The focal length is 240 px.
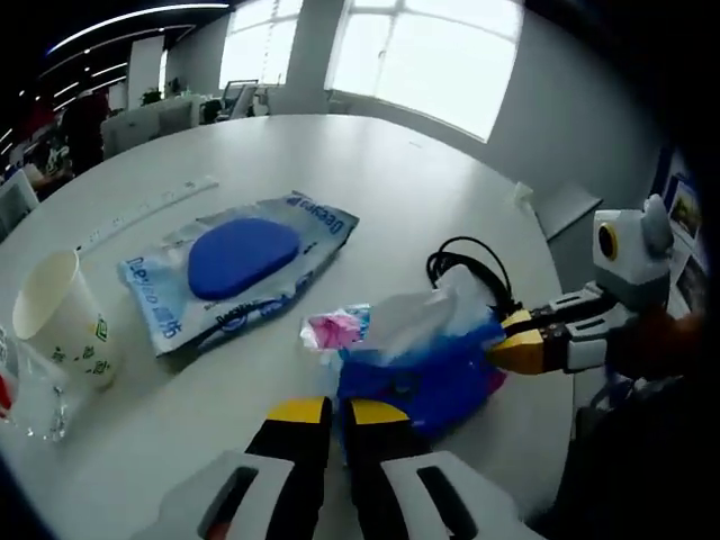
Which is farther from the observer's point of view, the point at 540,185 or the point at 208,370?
the point at 540,185

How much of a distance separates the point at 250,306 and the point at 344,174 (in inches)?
11.80

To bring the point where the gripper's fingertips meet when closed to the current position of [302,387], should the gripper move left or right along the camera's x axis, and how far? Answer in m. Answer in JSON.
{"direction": "left", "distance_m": 0.031}

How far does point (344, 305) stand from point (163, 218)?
0.278m

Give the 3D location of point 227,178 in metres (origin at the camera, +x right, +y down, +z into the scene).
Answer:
(-0.203, -0.178, 0.330)

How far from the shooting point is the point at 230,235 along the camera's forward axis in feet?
0.713

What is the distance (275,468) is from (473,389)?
0.142 meters

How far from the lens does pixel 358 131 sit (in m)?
0.649

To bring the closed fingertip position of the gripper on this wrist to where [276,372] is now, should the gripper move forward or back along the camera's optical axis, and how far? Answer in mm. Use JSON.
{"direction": "forward", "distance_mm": 33}

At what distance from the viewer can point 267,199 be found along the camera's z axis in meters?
0.271

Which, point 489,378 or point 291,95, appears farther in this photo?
point 291,95

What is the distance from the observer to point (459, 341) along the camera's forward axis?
5.48 inches

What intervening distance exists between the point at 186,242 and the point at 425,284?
256mm

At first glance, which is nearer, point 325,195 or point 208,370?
point 208,370

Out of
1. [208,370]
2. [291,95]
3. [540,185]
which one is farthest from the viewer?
[540,185]

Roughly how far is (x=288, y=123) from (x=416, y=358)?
0.811 meters

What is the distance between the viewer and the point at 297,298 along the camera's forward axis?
0.659 feet

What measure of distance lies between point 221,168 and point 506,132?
2081 mm

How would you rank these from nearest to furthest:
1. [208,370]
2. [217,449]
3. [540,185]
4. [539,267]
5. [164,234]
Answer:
[217,449], [208,370], [164,234], [539,267], [540,185]

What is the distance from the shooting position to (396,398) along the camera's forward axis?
0.389 feet

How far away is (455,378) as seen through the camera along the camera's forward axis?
0.139 m

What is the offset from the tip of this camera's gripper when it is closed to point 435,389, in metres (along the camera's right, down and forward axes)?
(0.057, 0.015, 0.010)

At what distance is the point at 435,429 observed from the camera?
5.13 inches

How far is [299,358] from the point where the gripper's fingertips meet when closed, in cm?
5.6

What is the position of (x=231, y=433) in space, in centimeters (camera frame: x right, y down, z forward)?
(-7.9, 9.8, 12.1)

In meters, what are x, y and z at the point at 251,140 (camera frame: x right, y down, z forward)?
(-0.246, -0.363, 0.479)

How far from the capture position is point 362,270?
23.5 cm
